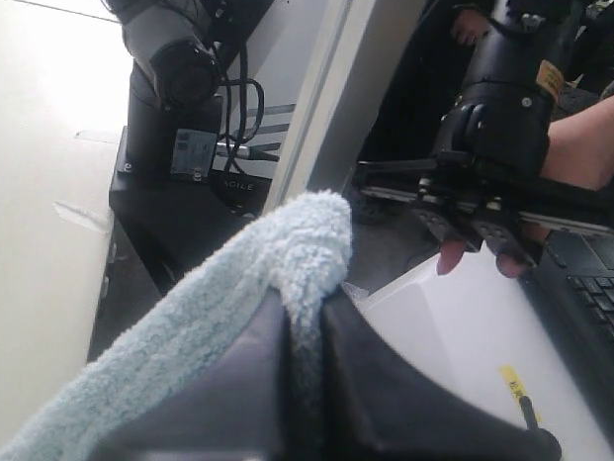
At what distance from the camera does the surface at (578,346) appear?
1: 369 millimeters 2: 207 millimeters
1
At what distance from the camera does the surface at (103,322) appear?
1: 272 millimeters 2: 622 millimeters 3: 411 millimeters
3
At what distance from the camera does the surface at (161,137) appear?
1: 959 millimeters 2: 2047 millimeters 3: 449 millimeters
3
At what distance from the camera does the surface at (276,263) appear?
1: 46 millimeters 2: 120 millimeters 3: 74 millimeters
2
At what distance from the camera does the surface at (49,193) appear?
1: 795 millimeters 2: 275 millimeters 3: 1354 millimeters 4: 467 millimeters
4
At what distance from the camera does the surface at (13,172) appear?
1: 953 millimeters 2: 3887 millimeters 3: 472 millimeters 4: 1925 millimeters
3
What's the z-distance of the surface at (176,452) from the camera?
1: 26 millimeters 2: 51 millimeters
2
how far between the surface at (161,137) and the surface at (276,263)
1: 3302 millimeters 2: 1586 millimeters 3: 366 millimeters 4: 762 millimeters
3
